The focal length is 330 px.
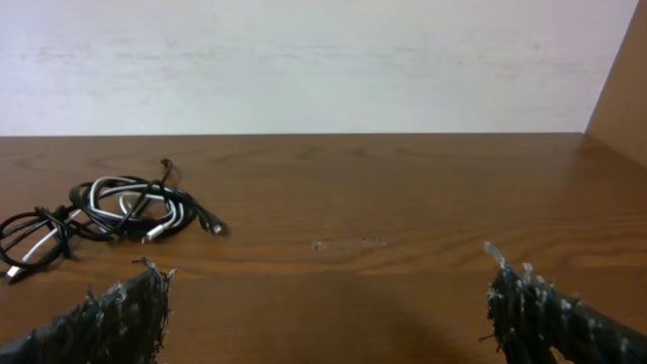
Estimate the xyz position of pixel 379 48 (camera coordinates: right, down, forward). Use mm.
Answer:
(100, -224, 553)

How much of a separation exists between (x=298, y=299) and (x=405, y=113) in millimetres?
433

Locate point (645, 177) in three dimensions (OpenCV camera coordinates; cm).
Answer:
(50.3, -0.5, 50.3)

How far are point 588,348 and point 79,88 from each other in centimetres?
71.3

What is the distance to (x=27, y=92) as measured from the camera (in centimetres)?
56.3

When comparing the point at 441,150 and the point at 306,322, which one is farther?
the point at 441,150

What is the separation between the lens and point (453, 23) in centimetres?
53.9

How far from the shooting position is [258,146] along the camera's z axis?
1.891 ft

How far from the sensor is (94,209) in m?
0.34

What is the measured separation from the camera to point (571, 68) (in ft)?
1.92

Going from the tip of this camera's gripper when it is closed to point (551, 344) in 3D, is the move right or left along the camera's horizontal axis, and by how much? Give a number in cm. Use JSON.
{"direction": "right", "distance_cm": 5.1}

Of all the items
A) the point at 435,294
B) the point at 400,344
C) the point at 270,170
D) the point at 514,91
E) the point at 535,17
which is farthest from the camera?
the point at 514,91

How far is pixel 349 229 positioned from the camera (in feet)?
1.26

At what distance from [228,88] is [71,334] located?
0.56 metres

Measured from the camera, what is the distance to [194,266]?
330 mm

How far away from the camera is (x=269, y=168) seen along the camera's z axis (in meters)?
0.51

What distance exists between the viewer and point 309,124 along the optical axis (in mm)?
617

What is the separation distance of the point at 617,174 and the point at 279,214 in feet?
1.74

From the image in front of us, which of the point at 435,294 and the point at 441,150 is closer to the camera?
the point at 435,294

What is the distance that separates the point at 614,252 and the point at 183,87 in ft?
2.13

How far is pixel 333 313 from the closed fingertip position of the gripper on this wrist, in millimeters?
207

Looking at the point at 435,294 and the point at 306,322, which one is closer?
the point at 306,322

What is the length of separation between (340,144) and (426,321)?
0.36 meters

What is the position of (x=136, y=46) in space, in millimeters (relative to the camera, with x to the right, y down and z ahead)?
(-301, -221, 534)

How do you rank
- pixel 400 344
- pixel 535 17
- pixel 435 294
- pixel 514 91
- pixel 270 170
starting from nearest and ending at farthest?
pixel 400 344 → pixel 435 294 → pixel 270 170 → pixel 535 17 → pixel 514 91

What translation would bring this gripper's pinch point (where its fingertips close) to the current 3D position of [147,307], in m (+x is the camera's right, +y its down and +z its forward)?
(-0.046, -0.001, -0.009)

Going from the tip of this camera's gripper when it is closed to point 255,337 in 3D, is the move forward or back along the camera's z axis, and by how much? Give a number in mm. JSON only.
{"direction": "forward", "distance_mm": 170}
